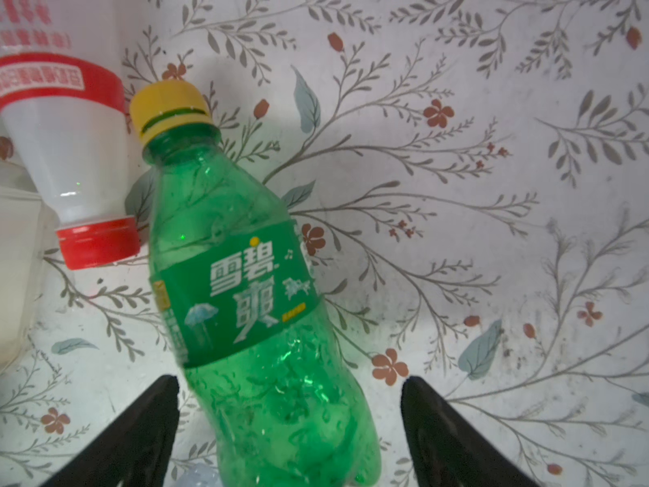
[request] Would you mind estimating how wide the cap at [97, 244] is?
[reply] 17mm.
[request] what is distance of the green bottle at [276, 389] to the camera
Options: 36mm | 86mm | 56mm | 23mm
[reply] 86mm
[request] i need the depth for the white bottle at [41, 46]
Options: 97mm | 65mm
[reply] 97mm
